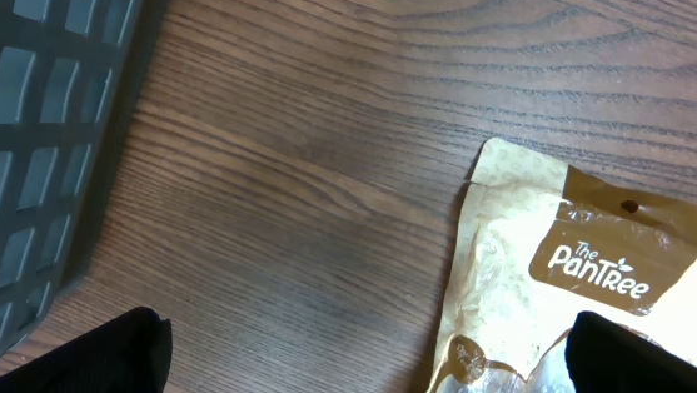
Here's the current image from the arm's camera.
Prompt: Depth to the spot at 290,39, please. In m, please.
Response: 0.225 metres

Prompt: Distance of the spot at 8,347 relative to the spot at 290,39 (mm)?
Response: 206 millimetres

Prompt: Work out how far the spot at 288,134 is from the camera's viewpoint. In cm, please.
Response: 23.2 centimetres

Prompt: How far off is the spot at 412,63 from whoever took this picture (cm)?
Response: 21.9 centimetres

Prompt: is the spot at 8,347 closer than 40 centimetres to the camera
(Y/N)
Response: Y

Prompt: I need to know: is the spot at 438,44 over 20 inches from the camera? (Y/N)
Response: N

